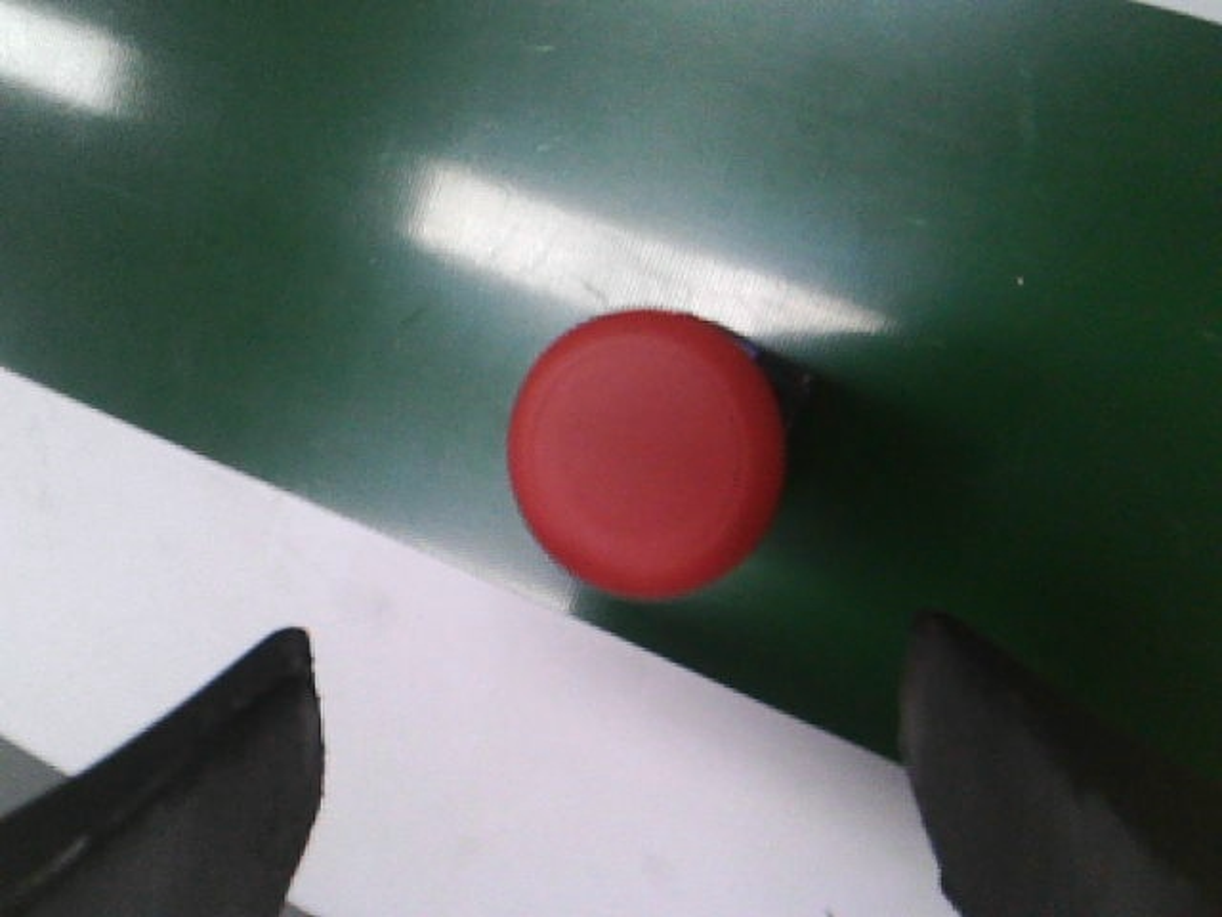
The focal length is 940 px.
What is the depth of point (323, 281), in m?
0.217
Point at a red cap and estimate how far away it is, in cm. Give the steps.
Pixel: (646, 451)
Opposite edges: (598, 587), (696, 318)
Size in pixels = √((696 − 598)² + (587 − 318)²) = 286 px
Physical size ≈ 3.5 cm
Depth = focal length × physical size / size in pixels = 940 × 3.5 / 286 = 11.5 cm
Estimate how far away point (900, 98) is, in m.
0.184
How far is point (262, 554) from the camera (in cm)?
30.6
